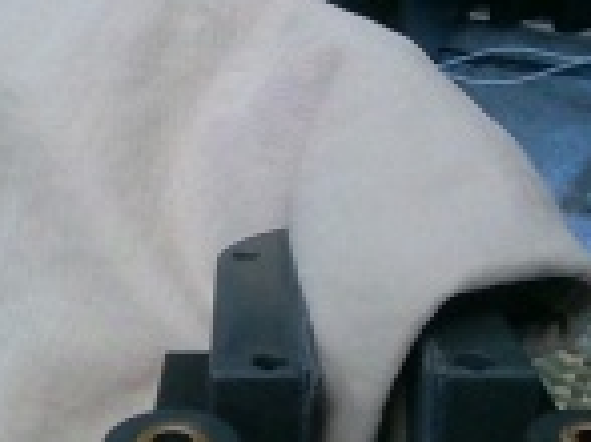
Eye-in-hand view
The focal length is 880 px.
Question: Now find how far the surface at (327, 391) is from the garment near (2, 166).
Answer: Roughly 8.9 cm.

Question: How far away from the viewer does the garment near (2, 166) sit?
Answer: Roughly 15.2 cm.

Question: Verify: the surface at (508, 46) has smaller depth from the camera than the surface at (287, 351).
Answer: No.

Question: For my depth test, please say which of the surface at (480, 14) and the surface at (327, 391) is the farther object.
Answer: The surface at (480, 14).

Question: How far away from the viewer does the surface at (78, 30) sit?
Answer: Roughly 15.6 cm.

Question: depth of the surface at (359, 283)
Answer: Roughly 9.2 cm.

